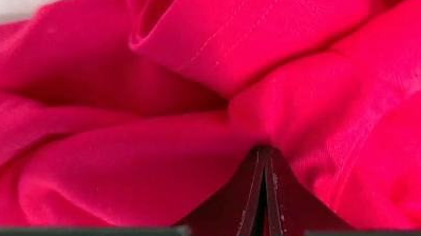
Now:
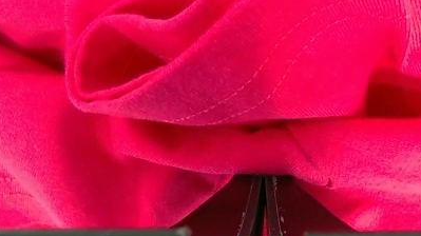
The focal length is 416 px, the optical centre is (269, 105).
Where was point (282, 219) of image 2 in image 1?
on the gripper
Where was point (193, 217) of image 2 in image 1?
on the gripper
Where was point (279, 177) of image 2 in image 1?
on the gripper
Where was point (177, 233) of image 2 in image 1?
on the gripper
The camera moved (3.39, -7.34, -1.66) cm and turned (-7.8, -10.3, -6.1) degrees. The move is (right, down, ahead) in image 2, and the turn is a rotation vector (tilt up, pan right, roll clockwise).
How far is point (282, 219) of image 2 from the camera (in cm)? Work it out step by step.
Match in image 1: it moves with the camera, so can't triangulate
Estimated depth: about 8.2 cm
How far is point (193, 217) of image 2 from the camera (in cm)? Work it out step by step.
Match in image 1: it moves with the camera, so can't triangulate
Estimated depth: about 8.3 cm
